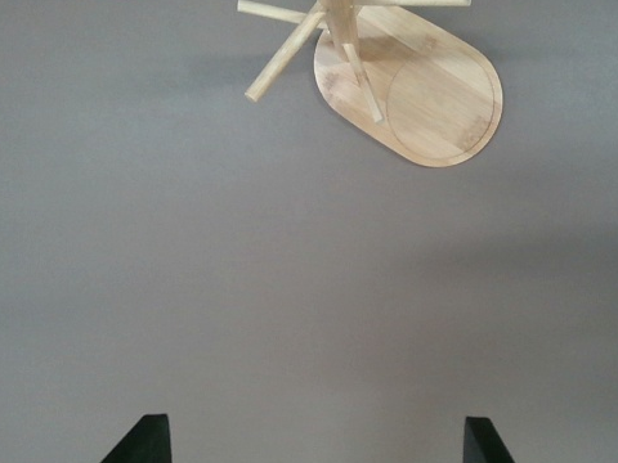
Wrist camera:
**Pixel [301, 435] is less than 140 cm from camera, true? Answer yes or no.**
yes

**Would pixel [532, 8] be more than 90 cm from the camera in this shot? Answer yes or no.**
no

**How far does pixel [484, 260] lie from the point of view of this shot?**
58.8 cm

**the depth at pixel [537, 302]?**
59.0 cm

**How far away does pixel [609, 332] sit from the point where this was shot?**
58.6 cm

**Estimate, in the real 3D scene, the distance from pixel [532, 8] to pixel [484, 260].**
28.4 cm

